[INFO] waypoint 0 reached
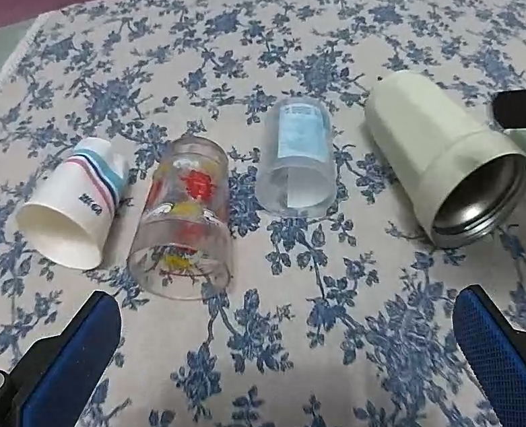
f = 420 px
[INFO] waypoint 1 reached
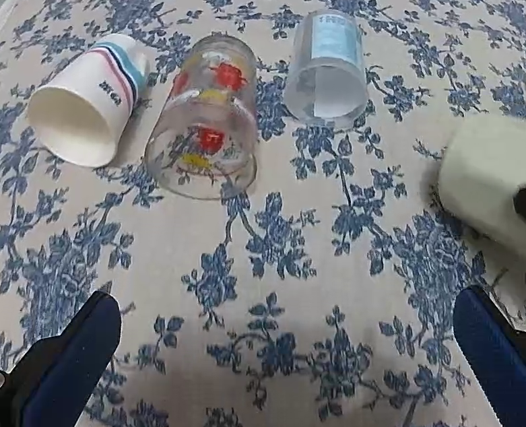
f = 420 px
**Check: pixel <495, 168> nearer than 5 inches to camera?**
no

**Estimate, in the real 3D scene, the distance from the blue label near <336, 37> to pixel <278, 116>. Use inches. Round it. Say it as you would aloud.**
three inches

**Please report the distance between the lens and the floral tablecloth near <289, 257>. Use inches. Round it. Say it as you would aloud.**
ten inches

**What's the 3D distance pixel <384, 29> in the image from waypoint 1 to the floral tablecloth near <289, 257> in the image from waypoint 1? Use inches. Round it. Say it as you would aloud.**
ten inches

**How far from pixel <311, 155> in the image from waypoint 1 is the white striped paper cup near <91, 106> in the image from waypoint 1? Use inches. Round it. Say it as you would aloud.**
six inches

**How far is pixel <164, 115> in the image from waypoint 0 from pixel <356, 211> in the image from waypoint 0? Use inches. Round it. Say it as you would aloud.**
eight inches

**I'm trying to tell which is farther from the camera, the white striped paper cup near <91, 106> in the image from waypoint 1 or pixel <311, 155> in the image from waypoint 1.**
pixel <311, 155> in the image from waypoint 1

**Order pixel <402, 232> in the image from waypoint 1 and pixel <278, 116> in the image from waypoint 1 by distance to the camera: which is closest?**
pixel <402, 232> in the image from waypoint 1

